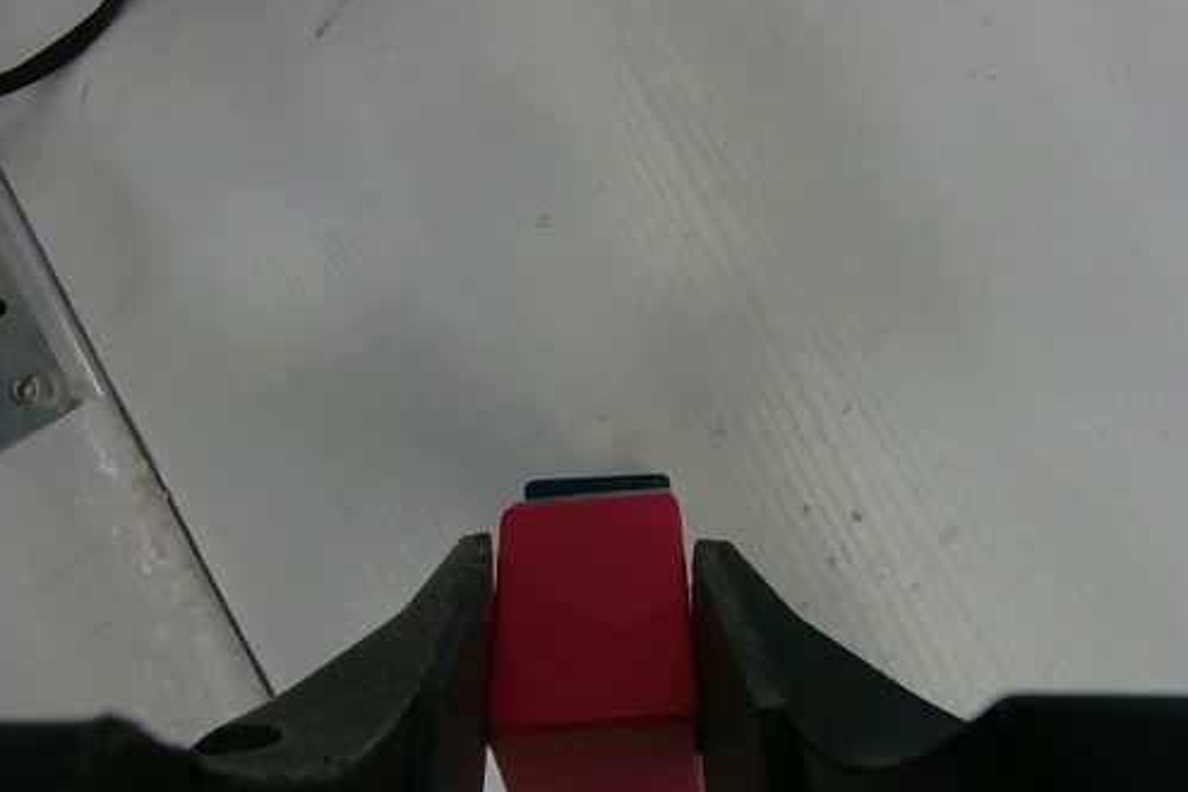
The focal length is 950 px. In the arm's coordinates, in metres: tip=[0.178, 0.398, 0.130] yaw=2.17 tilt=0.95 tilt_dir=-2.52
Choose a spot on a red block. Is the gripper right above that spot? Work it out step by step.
Red block: pixel (596, 680)
Going straight down, the gripper lands at: (602, 539)
Offset right in the picture ~ 0.000 m
Offset up in the picture ~ -0.017 m
Picture right, in the arm's axes = (cos(yaw), sin(yaw)) = (cos(2.17), sin(2.17)) = (-0.564, 0.826)
Picture up, in the arm's axes = (-sin(yaw), cos(yaw)) = (-0.826, -0.564)
Move = offset right * picture right + offset up * picture up = 0.000 * (-0.564, 0.826) + (-0.017) * (-0.826, -0.564) = (0.014, 0.010) m
Goal = tip + move = (0.178, 0.398) + (0.014, 0.010) = (0.192, 0.408) m
Length of the move = sqrt(0.014**2 + 0.010**2) = 0.017 m
Lined up (within 0.02 m)? 0.017 < 0.02, so yes
